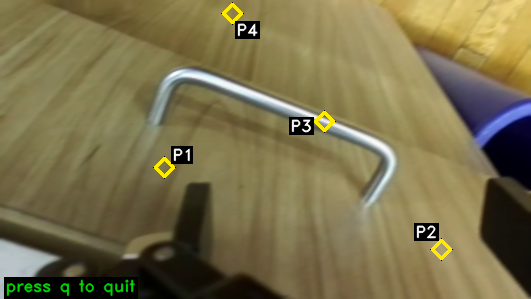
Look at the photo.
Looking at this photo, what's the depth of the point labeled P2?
I'd say 22.4cm.
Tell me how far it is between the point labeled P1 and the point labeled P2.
Approximately 12.5cm.
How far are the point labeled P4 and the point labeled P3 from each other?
About 30.7cm apart.
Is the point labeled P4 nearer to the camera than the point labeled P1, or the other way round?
Pretty sure it's the point labeled P1.
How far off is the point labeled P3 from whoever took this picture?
The depth is 21.6cm.
